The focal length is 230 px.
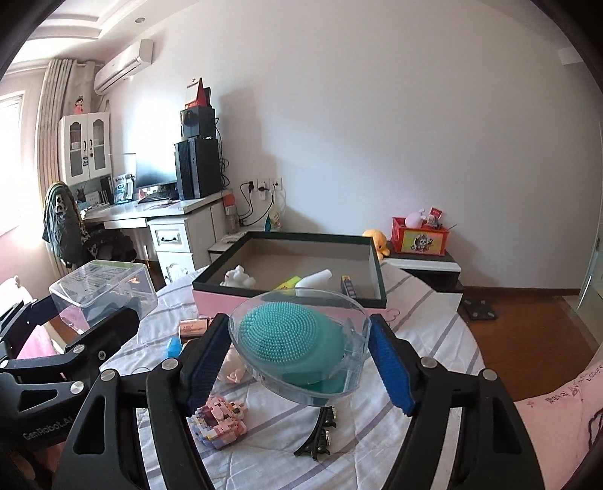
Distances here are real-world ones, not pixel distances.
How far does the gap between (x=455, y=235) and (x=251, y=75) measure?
1782mm

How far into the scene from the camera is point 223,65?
1.173m

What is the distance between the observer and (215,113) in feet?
4.383

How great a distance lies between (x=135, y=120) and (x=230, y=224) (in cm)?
144.4

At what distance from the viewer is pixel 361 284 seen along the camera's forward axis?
0.404m

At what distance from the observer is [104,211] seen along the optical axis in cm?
146.9

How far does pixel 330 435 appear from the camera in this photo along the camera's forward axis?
0.552 ft

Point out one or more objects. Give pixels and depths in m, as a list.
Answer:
- storage box (290,264): 0.486 m

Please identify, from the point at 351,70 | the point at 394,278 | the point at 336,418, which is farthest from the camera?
the point at 351,70

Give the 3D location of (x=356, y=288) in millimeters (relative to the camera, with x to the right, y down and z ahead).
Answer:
(104, 52, 395)

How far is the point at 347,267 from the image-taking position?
18.57 inches

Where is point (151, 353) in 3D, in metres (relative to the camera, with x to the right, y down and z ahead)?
(-0.199, 0.130, 0.253)

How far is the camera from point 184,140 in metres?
1.116

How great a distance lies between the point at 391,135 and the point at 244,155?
0.958m

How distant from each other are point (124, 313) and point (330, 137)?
1443 mm

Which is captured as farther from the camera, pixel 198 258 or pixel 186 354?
pixel 198 258

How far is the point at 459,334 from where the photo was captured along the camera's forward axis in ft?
0.870

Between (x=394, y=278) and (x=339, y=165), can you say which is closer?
(x=394, y=278)
